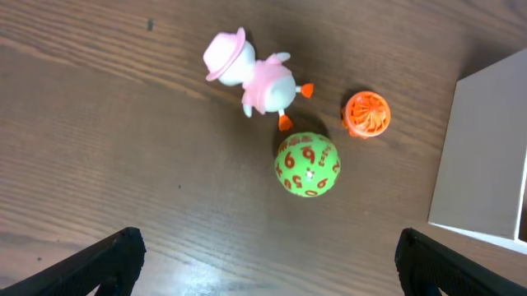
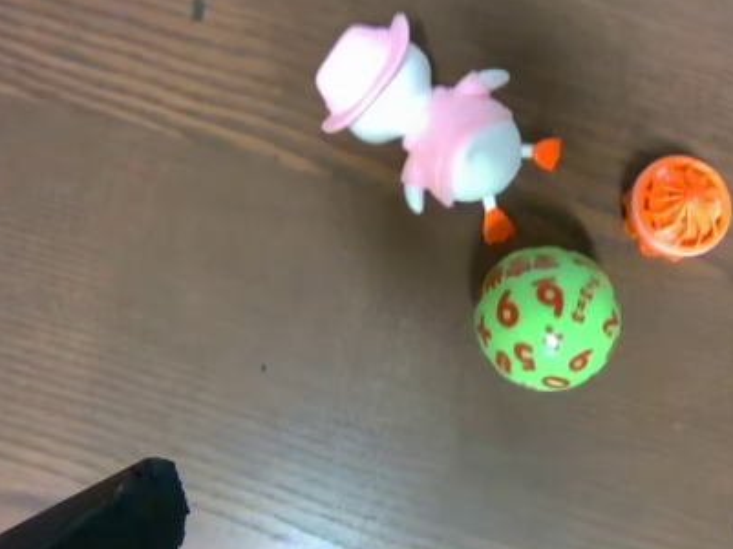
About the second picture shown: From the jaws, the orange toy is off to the right as seen in the photo.
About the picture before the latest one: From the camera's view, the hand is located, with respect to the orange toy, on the left.
